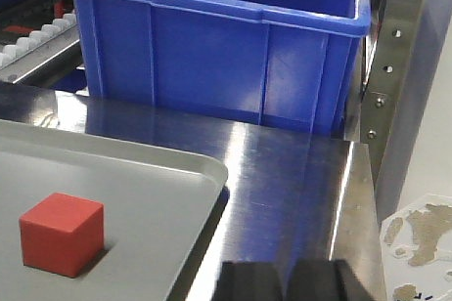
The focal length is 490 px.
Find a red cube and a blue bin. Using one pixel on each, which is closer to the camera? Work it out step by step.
Red cube: at (63, 228), depth ≈ 28.3 cm
Blue bin: at (235, 32), depth ≈ 53.0 cm
Comparison: 28.3 < 53.0
Answer: red cube
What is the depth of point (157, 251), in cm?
33.4
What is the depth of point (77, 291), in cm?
29.3
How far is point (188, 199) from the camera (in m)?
0.40
